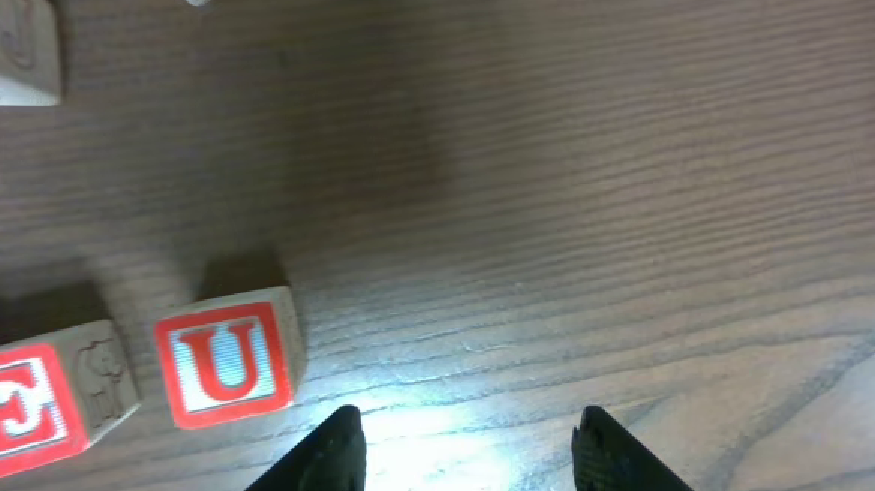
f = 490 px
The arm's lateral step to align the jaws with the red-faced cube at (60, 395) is 100 millimetres to the left.
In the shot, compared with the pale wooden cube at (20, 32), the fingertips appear lower.
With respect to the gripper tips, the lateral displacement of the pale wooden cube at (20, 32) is 113 millimetres to the left.
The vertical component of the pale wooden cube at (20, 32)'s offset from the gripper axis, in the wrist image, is 71 millimetres up.
